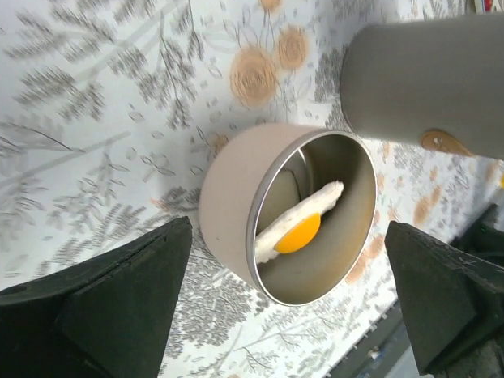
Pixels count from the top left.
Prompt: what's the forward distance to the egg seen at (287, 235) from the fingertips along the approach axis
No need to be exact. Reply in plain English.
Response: The egg seen at (287, 235) lies ahead of the gripper tips, along the gripper axis, by 40 mm.

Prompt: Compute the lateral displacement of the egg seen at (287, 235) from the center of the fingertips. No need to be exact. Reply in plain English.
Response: The side offset from the fingertips to the egg seen at (287, 235) works out to 3 mm left.

